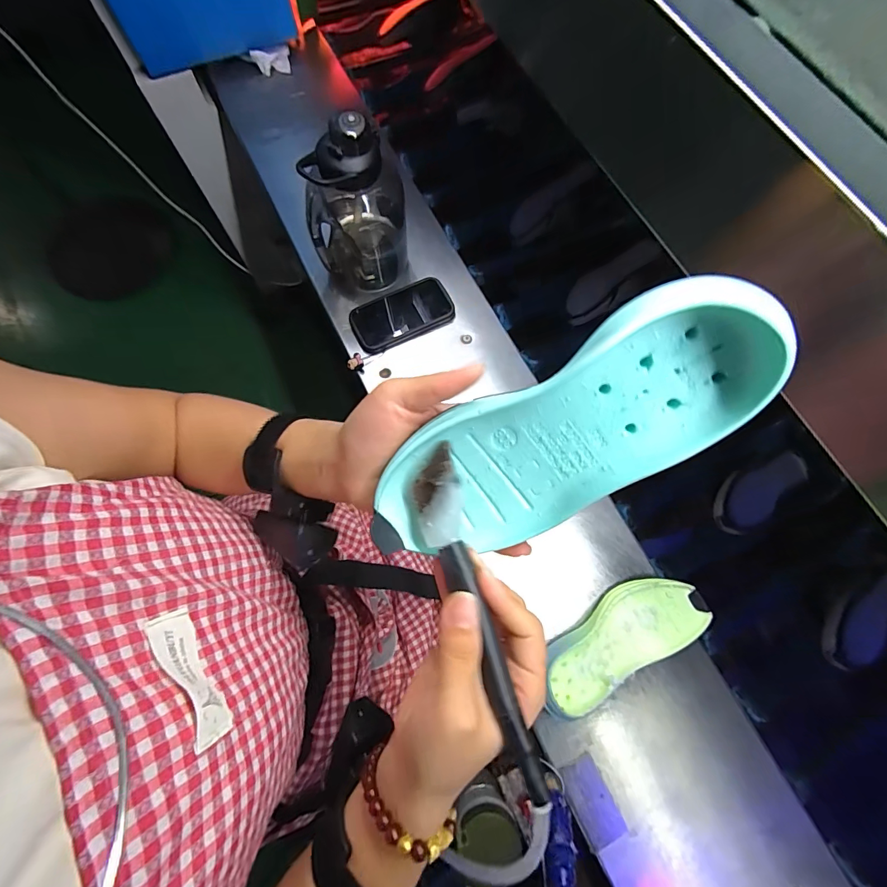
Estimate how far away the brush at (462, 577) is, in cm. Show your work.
Edge pixels: (432, 454), (534, 806)
True size across the line of sight ≈ 18.8 cm
Apparent size = √((534 - 432)² + (806 - 454)²) = 366 px
Focal length ≈ 410 px
Distance = focal length × true size / apparent size = 410 × 18.8 / 366 = 21.1 cm
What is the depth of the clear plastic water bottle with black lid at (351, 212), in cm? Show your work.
Edge pixels: (337, 112), (372, 293)
True size across the line of sight ≈ 25.9 cm
Apparent size = √((372 - 337)² + (293 - 112)²) = 184 px
Distance = focal length × true size / apparent size = 410 × 25.9 / 184 = 57.7 cm
